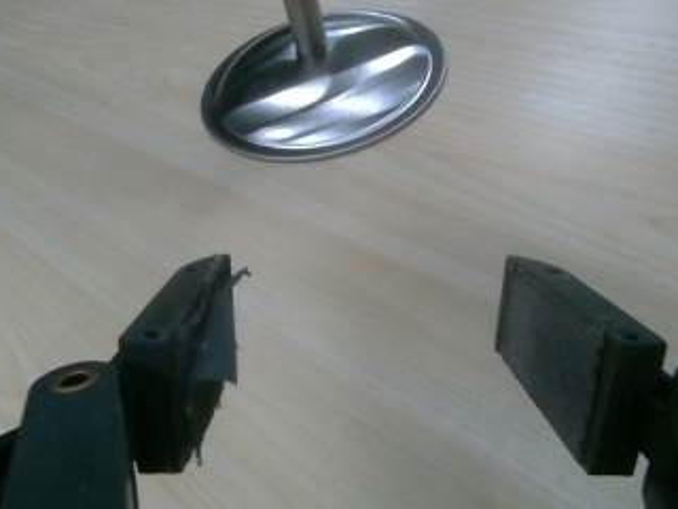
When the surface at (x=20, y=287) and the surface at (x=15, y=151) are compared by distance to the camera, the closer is the surface at (x=20, y=287).
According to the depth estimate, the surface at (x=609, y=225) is 190 mm from the camera.
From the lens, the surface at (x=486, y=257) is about 191 mm away.
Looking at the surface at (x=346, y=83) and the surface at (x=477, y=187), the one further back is the surface at (x=346, y=83).
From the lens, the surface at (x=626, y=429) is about 71 mm away.
